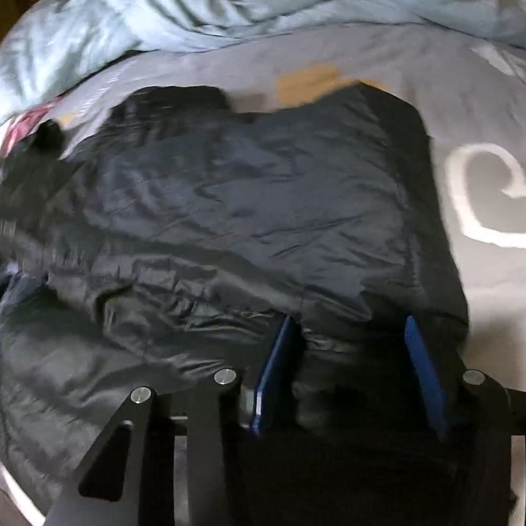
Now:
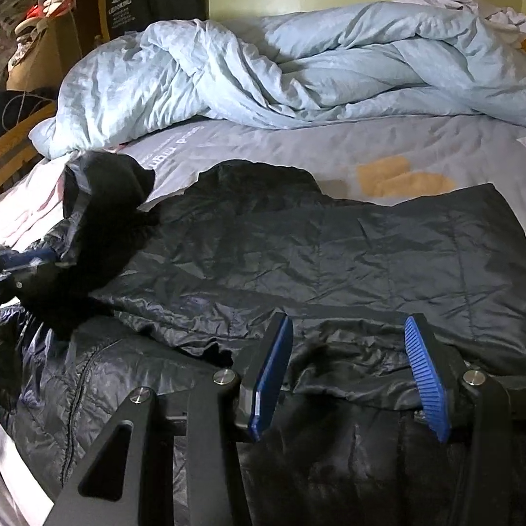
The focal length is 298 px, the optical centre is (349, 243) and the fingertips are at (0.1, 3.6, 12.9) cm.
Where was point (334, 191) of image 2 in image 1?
[247, 105]
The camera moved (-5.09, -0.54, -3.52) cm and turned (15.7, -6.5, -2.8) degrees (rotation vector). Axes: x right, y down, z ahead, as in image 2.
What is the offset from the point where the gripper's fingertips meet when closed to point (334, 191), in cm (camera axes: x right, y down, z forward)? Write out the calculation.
Same point in image 1: (247, 105)
Lens distortion: too large to triangulate
Estimated depth ≈ 37.0 cm
Right of the camera = (x - centre x) * depth / focal length = (334 - 349) * 37.0 / 298 = -1.9 cm
Down from the camera = (y - centre y) * depth / focal length = (191 - 243) * 37.0 / 298 = -6.5 cm
From the fingertips = (right, down, depth) - fingertips = (-1.9, -6.5, 37.0) - (0.1, 3.6, 12.9) = (-2.0, -10.1, 24.1) cm
Is that point where the fingertips would close? no
